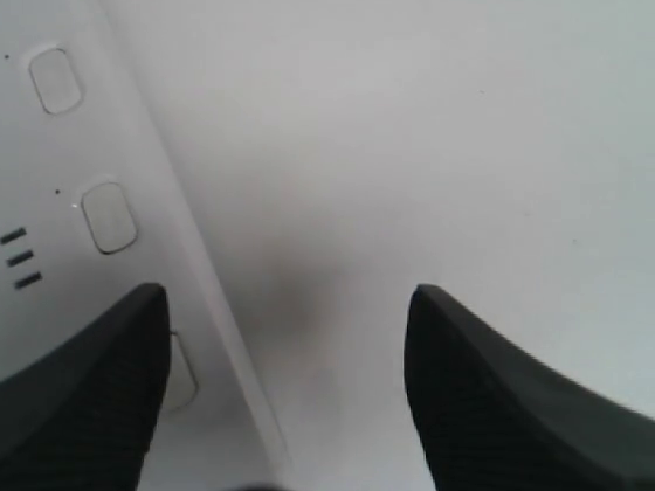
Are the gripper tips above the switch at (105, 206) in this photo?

No.

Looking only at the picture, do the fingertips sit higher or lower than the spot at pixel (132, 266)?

The fingertips are lower in the picture.

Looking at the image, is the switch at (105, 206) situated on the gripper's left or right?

My answer: left.

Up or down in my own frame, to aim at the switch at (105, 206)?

Up in the wrist-cam view.

